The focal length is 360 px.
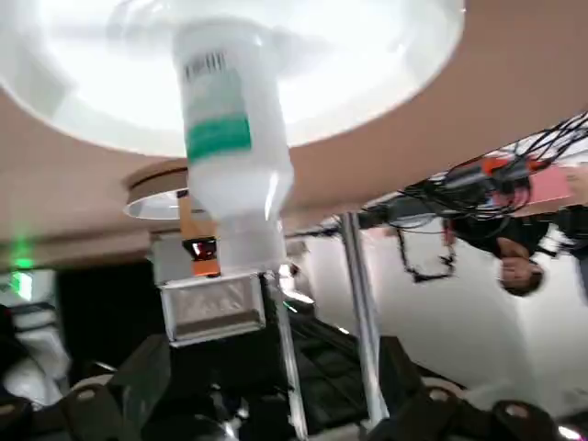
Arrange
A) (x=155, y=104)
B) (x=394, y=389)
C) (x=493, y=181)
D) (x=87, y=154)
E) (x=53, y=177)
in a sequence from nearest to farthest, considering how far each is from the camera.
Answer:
(x=394, y=389), (x=155, y=104), (x=87, y=154), (x=53, y=177), (x=493, y=181)

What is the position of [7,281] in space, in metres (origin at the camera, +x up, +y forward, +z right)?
(-0.183, 1.153, -0.939)

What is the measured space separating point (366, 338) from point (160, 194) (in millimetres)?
721

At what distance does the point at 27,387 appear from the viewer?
1114mm

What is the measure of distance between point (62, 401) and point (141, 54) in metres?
0.13

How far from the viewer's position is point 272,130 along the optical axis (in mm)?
152

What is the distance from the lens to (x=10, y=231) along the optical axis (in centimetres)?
50.1

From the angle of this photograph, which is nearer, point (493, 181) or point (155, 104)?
point (155, 104)

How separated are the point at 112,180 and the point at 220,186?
0.24 meters

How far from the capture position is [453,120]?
1.067 feet

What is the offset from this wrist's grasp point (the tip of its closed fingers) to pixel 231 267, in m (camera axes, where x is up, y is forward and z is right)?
(0.032, 0.005, -0.020)

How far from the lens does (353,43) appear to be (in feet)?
0.55

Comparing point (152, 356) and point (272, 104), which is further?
point (272, 104)

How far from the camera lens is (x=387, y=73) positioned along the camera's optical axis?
0.610ft

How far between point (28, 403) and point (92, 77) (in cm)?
12.9

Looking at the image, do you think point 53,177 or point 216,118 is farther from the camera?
point 53,177

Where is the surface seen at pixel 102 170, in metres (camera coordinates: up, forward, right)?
(0.047, 0.303, -0.165)

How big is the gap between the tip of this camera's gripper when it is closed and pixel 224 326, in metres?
0.87

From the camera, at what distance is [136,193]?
0.35 m

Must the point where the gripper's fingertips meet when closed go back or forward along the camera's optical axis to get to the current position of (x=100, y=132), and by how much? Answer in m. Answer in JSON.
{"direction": "forward", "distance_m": 0.031}

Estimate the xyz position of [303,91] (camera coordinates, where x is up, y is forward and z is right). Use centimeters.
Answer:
(7.6, 20.1, 0.5)

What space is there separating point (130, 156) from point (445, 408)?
0.901 ft

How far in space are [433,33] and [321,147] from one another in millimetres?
201

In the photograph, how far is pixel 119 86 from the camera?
166 mm

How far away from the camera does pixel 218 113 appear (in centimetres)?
14.5

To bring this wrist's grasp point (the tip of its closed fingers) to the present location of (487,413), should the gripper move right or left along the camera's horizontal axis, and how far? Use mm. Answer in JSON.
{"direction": "right", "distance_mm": 60}

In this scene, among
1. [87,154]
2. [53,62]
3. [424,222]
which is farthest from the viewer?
[424,222]
